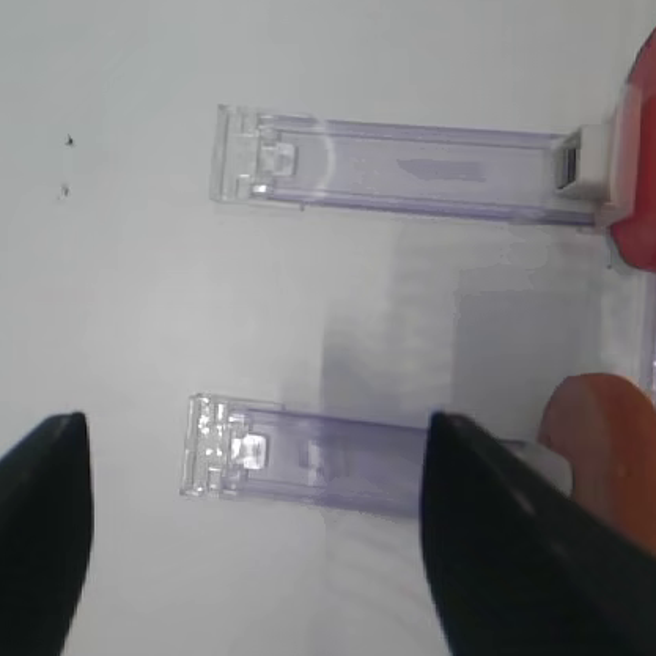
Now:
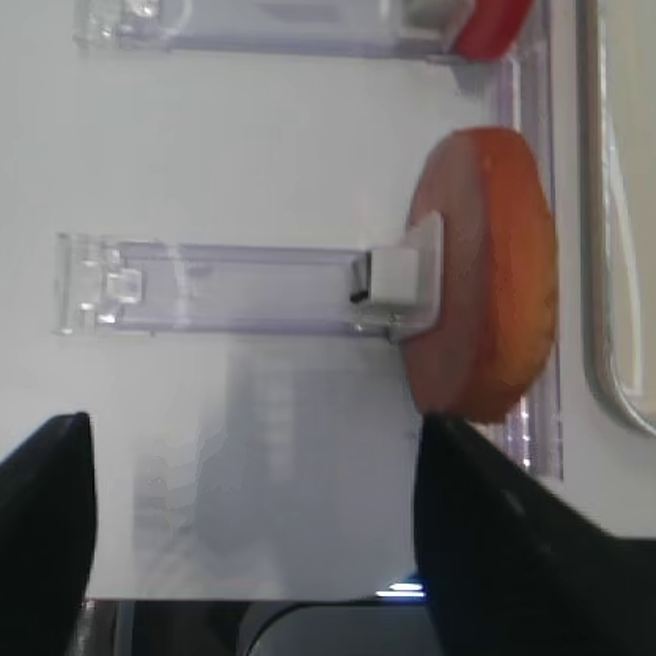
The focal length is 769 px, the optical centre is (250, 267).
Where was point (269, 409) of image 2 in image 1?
[386, 588]
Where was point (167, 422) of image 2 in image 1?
[285, 590]
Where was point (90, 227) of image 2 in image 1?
[219, 390]
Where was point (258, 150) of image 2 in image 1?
[389, 319]
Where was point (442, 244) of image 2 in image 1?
hidden
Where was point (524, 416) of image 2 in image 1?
hidden
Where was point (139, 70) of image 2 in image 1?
[272, 230]
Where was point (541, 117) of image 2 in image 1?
out of view
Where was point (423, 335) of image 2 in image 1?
hidden
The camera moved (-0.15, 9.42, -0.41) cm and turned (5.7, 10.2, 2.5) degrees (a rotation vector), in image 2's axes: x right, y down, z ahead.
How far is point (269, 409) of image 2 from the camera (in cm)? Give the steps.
Same point in image 1: (386, 588)
Lens distortion: small
Corrected for the turn = (386, 588) rotated by (-5.7, -10.2, -2.5) degrees = (267, 672)
Disparity in y = 672 − 409 = 263 px
Pixels from centre = 672 − 267 = 405 px
Depth = (focal length × move down − pixels from centre × move ahead) ÷ disparity = (769 × 9.42 − 405 × (-0.41)) ÷ 263 = (7243.98 − (-166.05)) ÷ 263 = 7410.03 ÷ 263 = 28.2 cm
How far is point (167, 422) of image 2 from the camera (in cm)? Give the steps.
Same point in image 1: (285, 590)
Lens distortion: small
Corrected for the turn = (285, 590) rotated by (-5.7, -10.2, -2.5) degrees = (162, 688)
Disparity in y = 688 − 422 = 266 px
Pixels from centre = 688 − 267 = 421 px
Depth = (focal length × move down − pixels from centre × move ahead) ÷ disparity = (769 × 9.42 − 421 × (-0.41)) ÷ 266 = (7243.98 − (-172.61)) ÷ 266 = 7416.59 ÷ 266 = 27.9 cm
